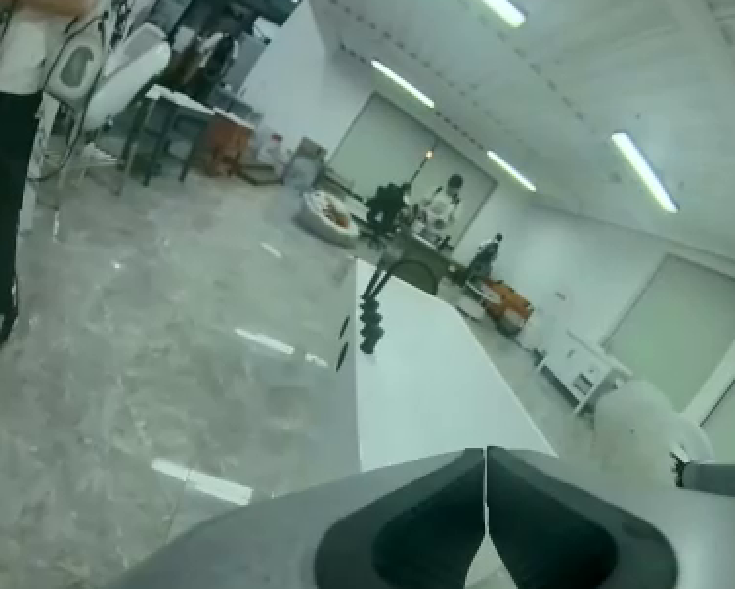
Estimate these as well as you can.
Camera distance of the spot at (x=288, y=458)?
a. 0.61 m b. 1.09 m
b
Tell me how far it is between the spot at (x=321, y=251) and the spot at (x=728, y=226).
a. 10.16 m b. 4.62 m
b
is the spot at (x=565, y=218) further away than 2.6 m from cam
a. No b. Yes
b
